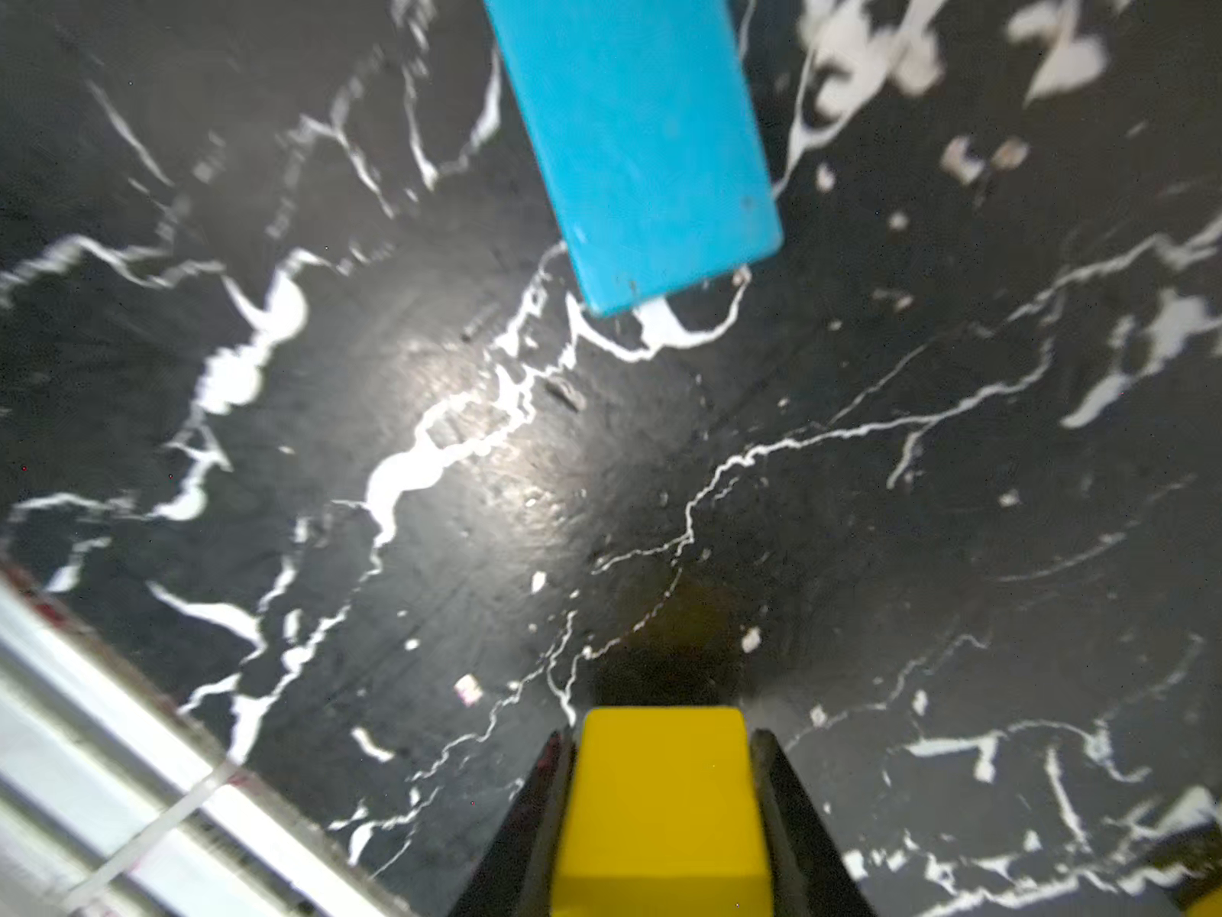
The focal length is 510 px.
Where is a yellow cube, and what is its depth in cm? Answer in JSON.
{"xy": [662, 842], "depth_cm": 7.0}
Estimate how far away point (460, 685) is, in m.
0.107
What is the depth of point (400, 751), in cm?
11.1
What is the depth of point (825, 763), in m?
0.110
